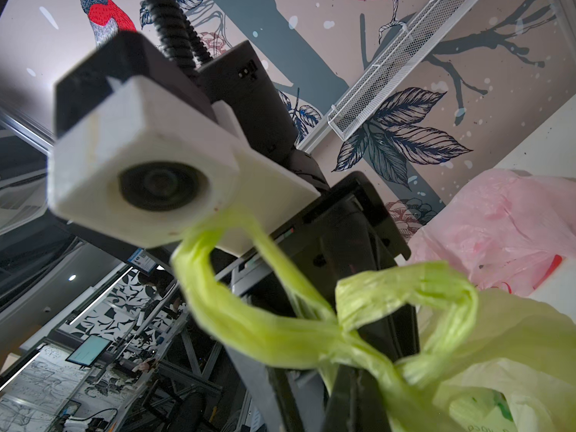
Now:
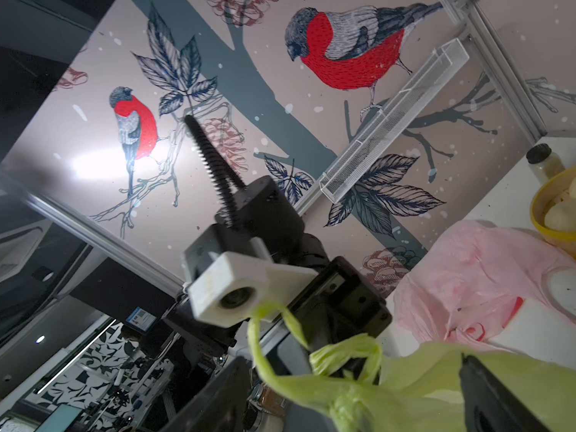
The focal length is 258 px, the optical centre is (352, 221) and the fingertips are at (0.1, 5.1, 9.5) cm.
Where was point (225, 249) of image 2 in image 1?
[140, 74]
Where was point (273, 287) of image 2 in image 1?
[245, 189]
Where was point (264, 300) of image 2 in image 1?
[226, 210]
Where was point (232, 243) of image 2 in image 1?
[162, 76]
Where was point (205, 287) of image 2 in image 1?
[82, 143]
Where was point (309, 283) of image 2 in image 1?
[307, 206]
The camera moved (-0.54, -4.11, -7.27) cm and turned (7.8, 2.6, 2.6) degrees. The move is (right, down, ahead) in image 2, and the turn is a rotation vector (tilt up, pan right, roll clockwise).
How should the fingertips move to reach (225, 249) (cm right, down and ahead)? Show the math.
Match in image 1: (140, 74)
Lens distortion: small
Without the rotation = (140, 74) rotated by (-7.8, -2.6, -2.6) degrees = (128, 122)
Disparity in y = 122 − 249 = -127 px
Pixels from centre = 122 − 221 = -99 px
Depth = (focal length × move down − pixels from centre × move ahead) / disparity = (258 × (-4.11) − (-99) × (-7.27)) / (-127) = (-1060.38 − 719.73) / (-127) = -1780.11 / (-127) = 14.0 cm
Right of the camera = (x − centre x) × depth / focal length = (225 − 352) × 14.0 / 258 = -6.9 cm
Down from the camera = (y − centre y) × depth / focal length = (249 − 221) × 14.0 / 258 = 1.5 cm
From the fingertips = (right, down, depth) − fingertips = (-6.9, 1.5, 14.0) − (0.1, 5.1, 9.5) = (-7.0, -3.6, 4.5) cm
Between the fingers? no
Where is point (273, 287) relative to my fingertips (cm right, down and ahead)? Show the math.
Match in image 1: (245, 189)
Lens distortion: small
Without the rotation = (245, 189) rotated by (-7.8, -2.6, -2.6) degrees = (231, 229)
Disparity in y = 229 − 287 = -58 px
Pixels from centre = 229 − 221 = 8 px
Depth = (focal length × move down − pixels from centre × move ahead) / disparity = (258 × (-4.11) − 8 × (-7.27)) / (-58) = (-1060.38 − (-58.16)) / (-58) = -1002.22 / (-58) = 17.3 cm
Right of the camera ≈ -5.3 cm
Down from the camera ≈ 4.2 cm
From the fingertips = (right, down, depth) − fingertips = (-5.3, 4.2, 17.3) − (0.1, 5.1, 9.5) = (-5.4, -0.9, 7.8) cm
Between the fingers? no
